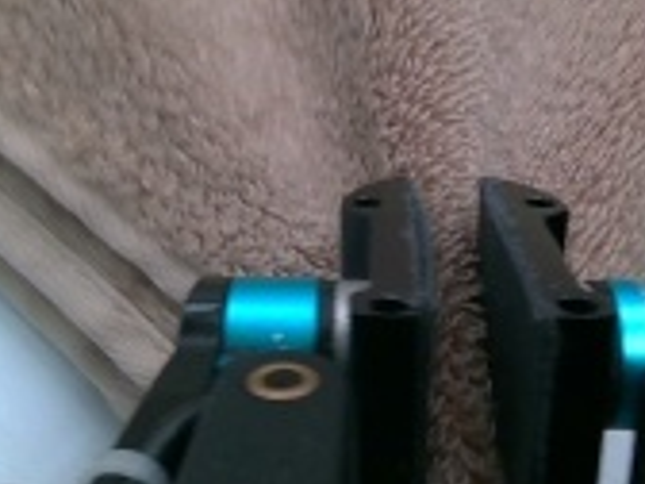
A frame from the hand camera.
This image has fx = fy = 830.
The real-world distance between point [593, 36] and point [86, 290] is approximately 10.5cm.
The camera sees point [393, 132] at a depth of 12.9cm.
Of point [593, 36] and point [305, 343], the one in front from the camera's view is point [305, 343].
